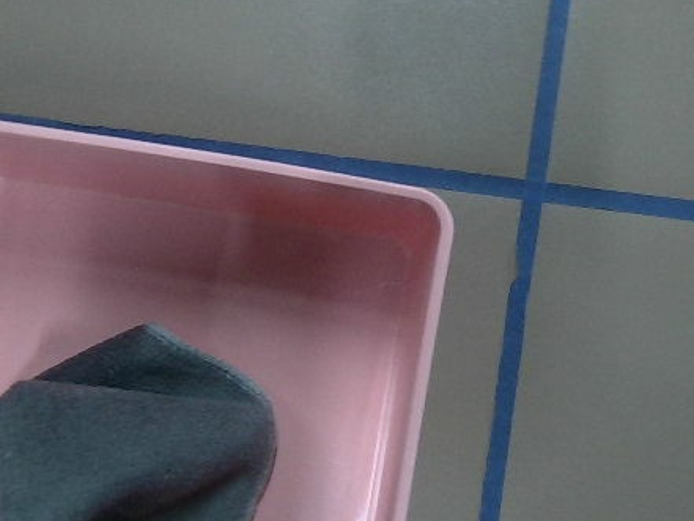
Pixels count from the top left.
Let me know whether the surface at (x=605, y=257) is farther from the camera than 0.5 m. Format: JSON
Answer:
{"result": false}
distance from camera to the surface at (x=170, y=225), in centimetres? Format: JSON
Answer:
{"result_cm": 36.9}
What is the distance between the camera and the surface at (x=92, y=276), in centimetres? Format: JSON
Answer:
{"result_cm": 36.9}
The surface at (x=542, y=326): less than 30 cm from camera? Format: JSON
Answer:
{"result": false}
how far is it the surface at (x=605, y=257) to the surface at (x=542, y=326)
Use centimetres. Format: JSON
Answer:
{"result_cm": 4.7}
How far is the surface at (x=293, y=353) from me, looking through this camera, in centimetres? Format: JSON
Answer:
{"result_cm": 36.4}
